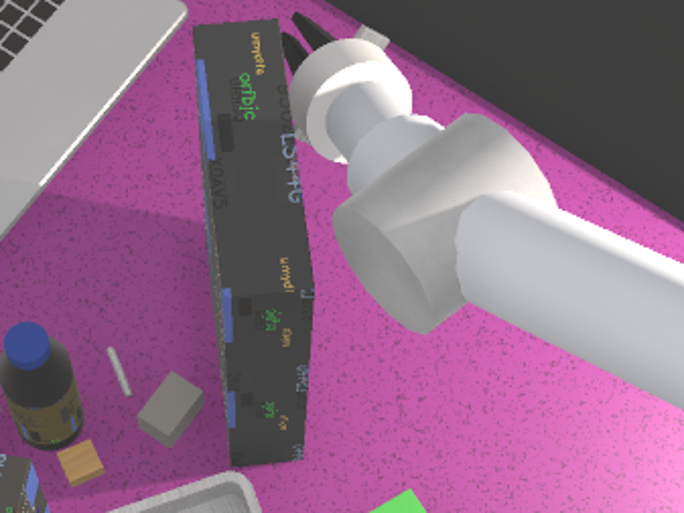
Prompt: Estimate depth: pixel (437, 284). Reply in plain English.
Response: Measured from the camera, pixel (437, 284) is 103.7cm away.

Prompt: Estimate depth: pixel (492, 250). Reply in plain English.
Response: Measured from the camera, pixel (492, 250) is 102.3cm away.

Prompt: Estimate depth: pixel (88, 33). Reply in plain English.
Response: Measured from the camera, pixel (88, 33) is 148.9cm away.

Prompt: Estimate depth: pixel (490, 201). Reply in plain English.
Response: Measured from the camera, pixel (490, 201) is 103.9cm away.

